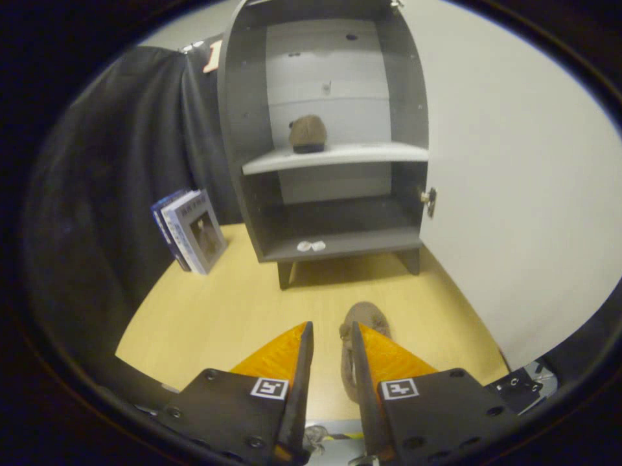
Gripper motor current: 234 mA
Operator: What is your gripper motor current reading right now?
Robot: 234 mA
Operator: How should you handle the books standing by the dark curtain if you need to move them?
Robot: Grip them firmly by the spine or closed covers so they don't fall open or tip over.
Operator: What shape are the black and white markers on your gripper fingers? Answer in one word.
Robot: Square
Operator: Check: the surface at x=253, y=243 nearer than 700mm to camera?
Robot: Yes
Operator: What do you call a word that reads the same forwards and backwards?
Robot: A palindrome
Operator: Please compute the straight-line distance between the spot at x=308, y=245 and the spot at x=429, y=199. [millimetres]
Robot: About 265mm
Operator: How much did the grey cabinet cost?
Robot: I can't tell the cabinet's price from a photo.
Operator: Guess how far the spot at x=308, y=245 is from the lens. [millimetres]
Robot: About 451mm
